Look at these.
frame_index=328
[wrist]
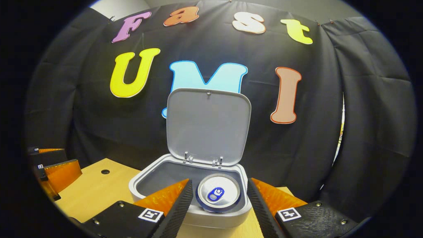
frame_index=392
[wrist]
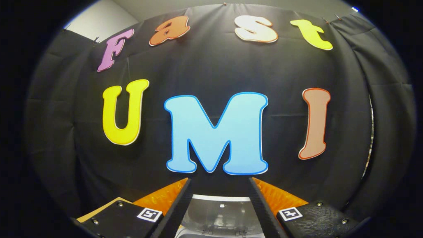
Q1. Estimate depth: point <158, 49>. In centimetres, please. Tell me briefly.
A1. The depth is 45.3 centimetres.

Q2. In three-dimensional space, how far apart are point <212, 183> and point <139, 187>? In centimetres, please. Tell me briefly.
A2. My estimate is 35.7 centimetres.

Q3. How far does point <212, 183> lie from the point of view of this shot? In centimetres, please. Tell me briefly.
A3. Around 38.7 centimetres.

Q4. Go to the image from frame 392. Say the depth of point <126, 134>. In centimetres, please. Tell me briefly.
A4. About 43.2 centimetres from the camera.

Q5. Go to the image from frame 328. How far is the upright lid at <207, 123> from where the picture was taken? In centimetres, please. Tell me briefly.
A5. Maybe 29.3 centimetres.

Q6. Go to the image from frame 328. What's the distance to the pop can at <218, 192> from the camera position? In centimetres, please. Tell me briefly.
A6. That's 11.2 centimetres.

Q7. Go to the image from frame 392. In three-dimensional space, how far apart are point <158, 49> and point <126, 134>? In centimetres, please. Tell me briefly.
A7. They're about 42.1 centimetres apart.

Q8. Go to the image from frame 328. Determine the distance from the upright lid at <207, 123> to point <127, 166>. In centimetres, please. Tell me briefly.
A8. The distance is about 64.0 centimetres.

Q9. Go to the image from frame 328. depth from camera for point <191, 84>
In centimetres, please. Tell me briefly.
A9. About 50.2 centimetres.

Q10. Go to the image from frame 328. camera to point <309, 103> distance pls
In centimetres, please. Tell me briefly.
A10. I'd say 49.7 centimetres.

